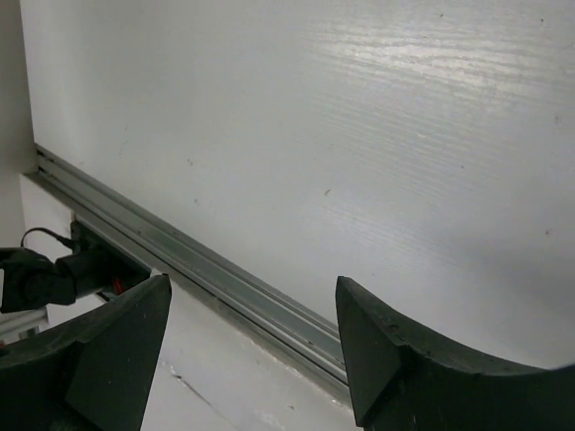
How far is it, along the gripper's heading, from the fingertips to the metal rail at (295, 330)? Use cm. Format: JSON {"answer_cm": 9.1}
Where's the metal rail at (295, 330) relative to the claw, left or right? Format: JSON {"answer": "right"}
